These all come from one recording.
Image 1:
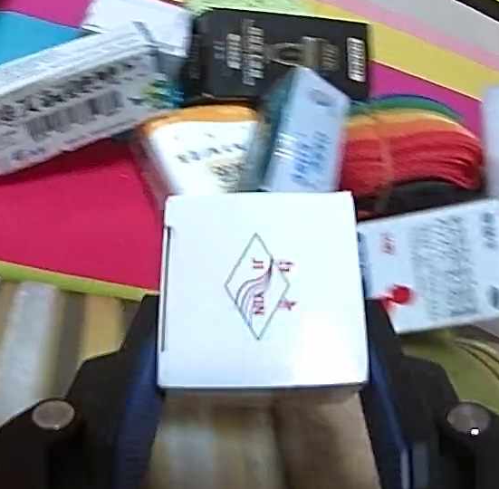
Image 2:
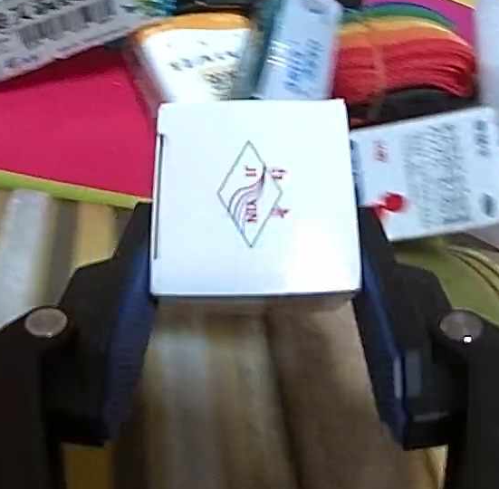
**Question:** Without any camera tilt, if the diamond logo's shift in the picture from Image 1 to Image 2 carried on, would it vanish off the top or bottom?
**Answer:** Top

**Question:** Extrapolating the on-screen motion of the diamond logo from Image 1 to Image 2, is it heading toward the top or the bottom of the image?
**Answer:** The top

